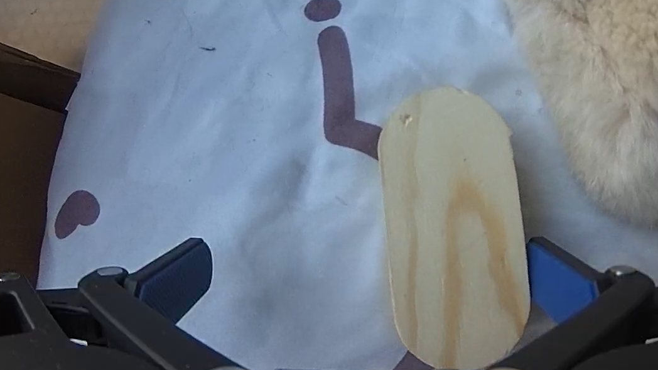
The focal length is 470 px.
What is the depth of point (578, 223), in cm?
16.1
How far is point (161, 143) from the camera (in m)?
0.19
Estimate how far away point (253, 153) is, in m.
0.18
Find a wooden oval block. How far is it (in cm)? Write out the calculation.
Location: (449, 178)
Opposite edges: (387, 234), (522, 223)
Apparent size = √((522 − 387)² + (234 − 223)²) = 135 px
True size ≈ 4.1 cm
Depth = focal length × true size / apparent size = 470 × 4.1 / 135 = 14.3 cm
